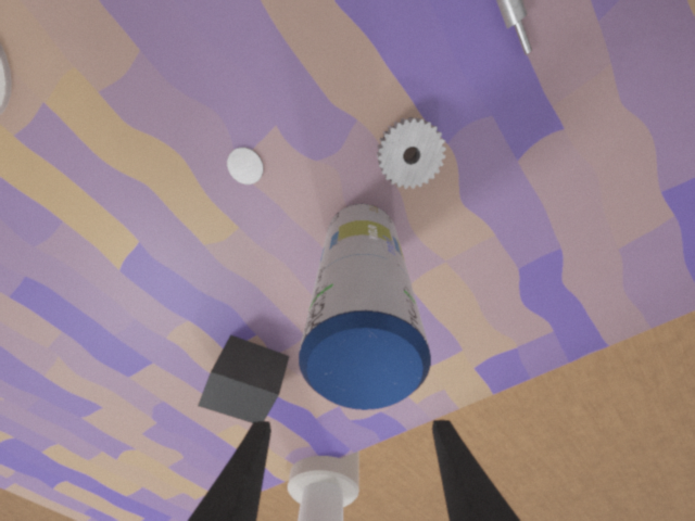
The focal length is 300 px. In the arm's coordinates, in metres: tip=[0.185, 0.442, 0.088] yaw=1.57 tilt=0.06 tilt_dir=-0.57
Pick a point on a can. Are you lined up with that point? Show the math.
Can: pixel (364, 316)
Going straight down, the gripper lands at: (352, 360)
Offset right in the picture ≈ 0.004 m
Offset up in the picture ≈ 0.019 m
Picture right, in the arm's axes = (cos(yaw), sin(yaw)) = (cos(1.57), sin(1.57)) = (0.001, 1.000)
Picture up, in the arm's axes = (-sin(yaw), cos(yaw)) = (-1.000, 0.001)
Move = offset right * picture right + offset up * picture up = 0.004 * (0.001, 1.000) + 0.019 * (-1.000, 0.001) = (-0.019, 0.004) m
New position = tip + move = (0.185, 0.442) + (-0.019, 0.004) = (0.166, 0.446) m
Length of the move = sqrt((-0.019)^2 + 0.004^2) = 0.019 m
Lined up (within 0.02 m)? 0.019 < 0.02, so yes
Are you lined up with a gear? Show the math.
Gear: pixel (420, 159)
Going straight down, the gripper lands at: (352, 360)
Offset right in the picture ≈ 0.041 m
Offset up in the picture ≈ 0.053 m
Picture right, in the arm's axes = (cos(yaw), sin(yaw)) = (cos(1.57), sin(1.57)) = (0.001, 1.000)
Picture up, in the arm's axes = (-sin(yaw), cos(yaw)) = (-1.000, 0.001)
Move = offset right * picture right + offset up * picture up = 0.041 * (0.001, 1.000) + 0.053 * (-1.000, 0.001) = (-0.053, 0.041) m
New position = tip + move = (0.185, 0.442) + (-0.053, 0.041) = (0.132, 0.483) m
Length of the move = sqrt((-0.053)^2 + 0.041^2) = 0.067 m
Lined up (within 0.02 m)? 0.067 >= 0.02, so no
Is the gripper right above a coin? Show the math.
Coin: pixel (245, 165)
Going straight down, the gripper lands at: (352, 360)
Offset right in the picture ≈ -0.076 m
Offset up in the picture ≈ 0.047 m
Picture right, in the arm's axes = (cos(yaw), sin(yaw)) = (cos(1.57), sin(1.57)) = (0.001, 1.000)
Picture up, in the arm's axes = (-sin(yaw), cos(yaw)) = (-1.000, 0.001)
Move = offset right * picture right + offset up * picture up = -0.076 * (0.001, 1.000) + 0.047 * (-1.000, 0.001) = (-0.047, -0.076) m
New position = tip + move = (0.185, 0.442) + (-0.047, -0.076) = (0.138, 0.366) m
Length of the move = sqrt((-0.047)^2 + (-0.076)^2) = 0.089 m
Lined up (within 0.02 m)? 0.089 >= 0.02, so no
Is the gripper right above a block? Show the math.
Block: pixel (244, 380)
Going straight down, the gripper lands at: (352, 360)
Offset right in the picture ≈ -0.093 m
Offset up in the picture ≈ -0.122 m
Picture right, in the arm's axes = (cos(yaw), sin(yaw)) = (cos(1.57), sin(1.57)) = (0.001, 1.000)
Picture up, in the arm's axes = (-sin(yaw), cos(yaw)) = (-1.000, 0.001)
Move = offset right * picture right + offset up * picture up = -0.093 * (0.001, 1.000) + (-0.122) * (-1.000, 0.001) = (0.122, -0.093) m
New position = tip + move = (0.185, 0.442) + (0.122, -0.093) = (0.307, 0.349) m
Length of the move = sqrt(0.122^2 + (-0.093)^2) = 0.153 m
Lined up (within 0.02 m)? 0.153 >= 0.02, so no
